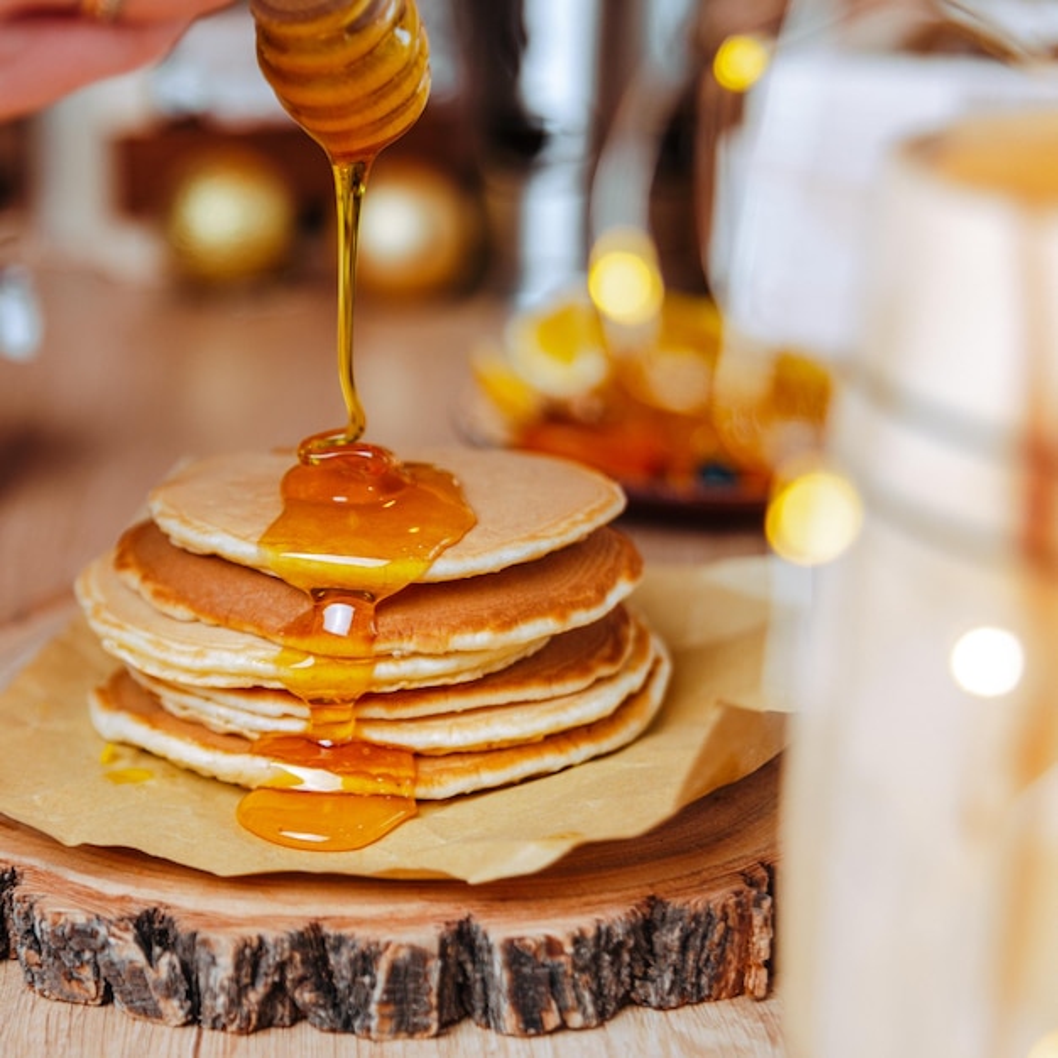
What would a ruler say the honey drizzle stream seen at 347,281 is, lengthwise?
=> approx. 6 cm
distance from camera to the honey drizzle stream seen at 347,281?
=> approx. 49 cm
